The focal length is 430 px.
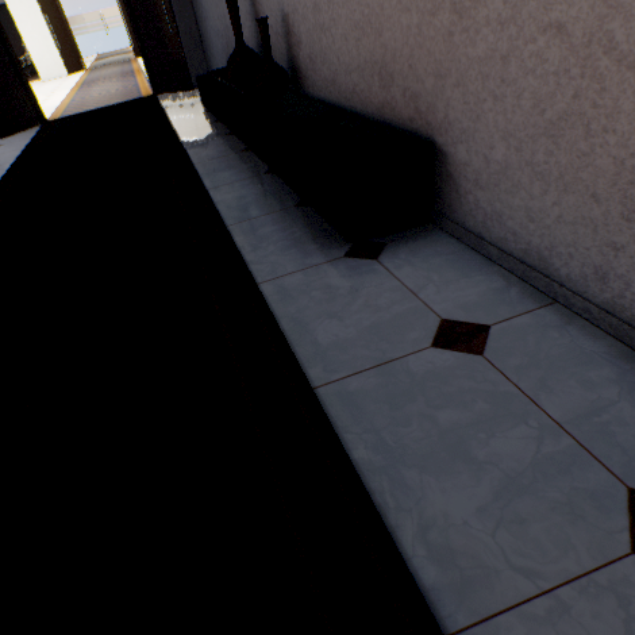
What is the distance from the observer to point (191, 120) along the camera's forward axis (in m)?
5.30

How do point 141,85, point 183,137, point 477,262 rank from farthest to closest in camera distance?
point 141,85, point 183,137, point 477,262

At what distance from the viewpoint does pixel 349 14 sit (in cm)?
242

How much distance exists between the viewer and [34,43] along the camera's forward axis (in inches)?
587

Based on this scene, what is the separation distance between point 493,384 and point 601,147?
2.38 ft

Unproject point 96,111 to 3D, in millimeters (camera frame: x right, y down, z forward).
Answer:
(-3718, -3420, 7207)

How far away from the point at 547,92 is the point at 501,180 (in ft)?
1.12

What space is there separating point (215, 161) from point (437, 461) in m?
3.32

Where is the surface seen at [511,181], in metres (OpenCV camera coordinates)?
(0.70, -0.49, 1.67)

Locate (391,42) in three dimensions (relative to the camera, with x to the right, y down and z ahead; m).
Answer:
(0.33, -1.27, 2.13)

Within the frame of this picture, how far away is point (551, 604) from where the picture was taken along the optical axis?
853mm

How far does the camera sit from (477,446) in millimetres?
1163

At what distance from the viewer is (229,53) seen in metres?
5.50

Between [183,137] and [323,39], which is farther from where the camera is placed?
[183,137]

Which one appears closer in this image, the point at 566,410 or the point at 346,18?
the point at 566,410

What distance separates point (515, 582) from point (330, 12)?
9.49 feet

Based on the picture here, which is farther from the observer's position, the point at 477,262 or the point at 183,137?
the point at 183,137

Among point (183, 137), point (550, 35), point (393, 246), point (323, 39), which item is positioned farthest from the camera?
point (183, 137)

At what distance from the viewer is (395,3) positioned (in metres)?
2.01

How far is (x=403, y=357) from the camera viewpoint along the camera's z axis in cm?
148

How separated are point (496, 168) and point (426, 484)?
1.23 metres

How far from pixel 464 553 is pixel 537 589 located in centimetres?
14

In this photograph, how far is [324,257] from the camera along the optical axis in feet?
6.91
